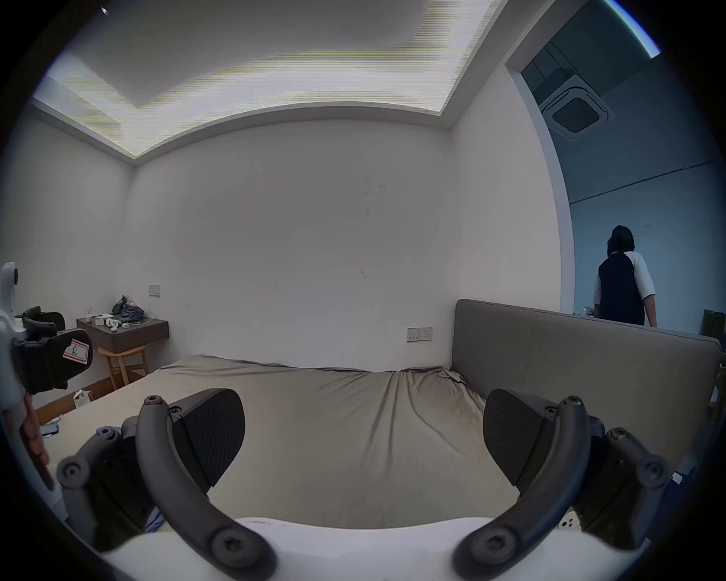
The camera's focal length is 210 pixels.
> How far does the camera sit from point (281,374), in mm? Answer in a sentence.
Point (281,374) has a depth from the camera of 1243mm.
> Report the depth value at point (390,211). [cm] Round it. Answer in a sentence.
The distance from the camera to point (390,211) is 137cm.
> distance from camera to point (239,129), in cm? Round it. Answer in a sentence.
The estimated depth of point (239,129) from the camera is 126cm.
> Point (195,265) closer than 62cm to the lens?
no
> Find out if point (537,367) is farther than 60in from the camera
no
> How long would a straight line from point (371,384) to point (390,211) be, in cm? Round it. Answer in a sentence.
Point (371,384) and point (390,211) sit about 110cm from each other.
